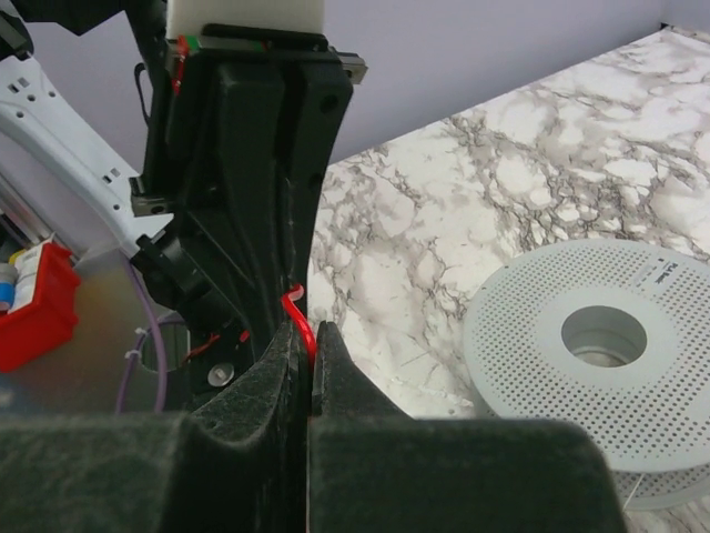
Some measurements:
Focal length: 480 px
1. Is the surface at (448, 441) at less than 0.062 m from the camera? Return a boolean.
true
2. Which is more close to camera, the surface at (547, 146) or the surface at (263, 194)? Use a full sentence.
In the depth comparison of the surface at (547, 146) and the surface at (263, 194), the closer one is the surface at (263, 194).
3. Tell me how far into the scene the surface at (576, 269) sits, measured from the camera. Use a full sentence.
The distance from the camera to the surface at (576, 269) is 0.401 m.
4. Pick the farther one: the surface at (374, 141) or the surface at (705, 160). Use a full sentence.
Ranking the surface at (374, 141) and the surface at (705, 160) by depth, the farther comes out as the surface at (374, 141).
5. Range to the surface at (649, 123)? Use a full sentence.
Looking through the camera, the surface at (649, 123) is about 0.612 m away.
